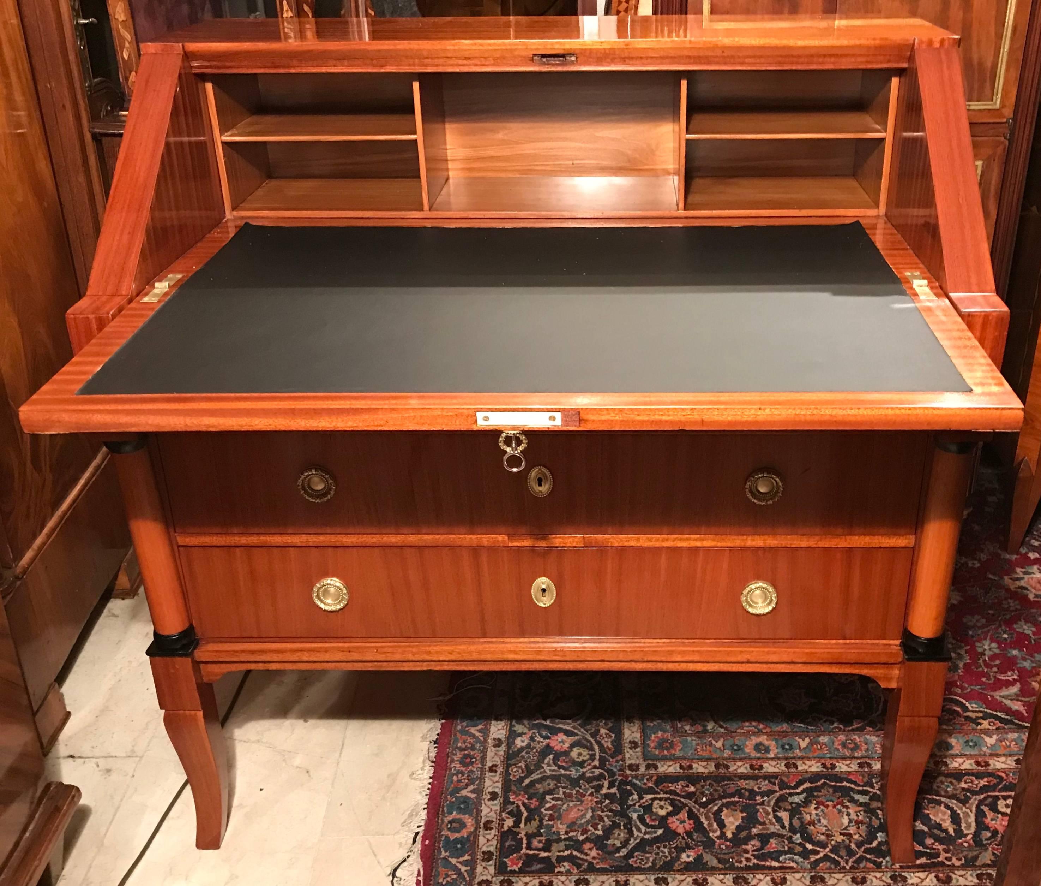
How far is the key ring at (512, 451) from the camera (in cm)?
126.5
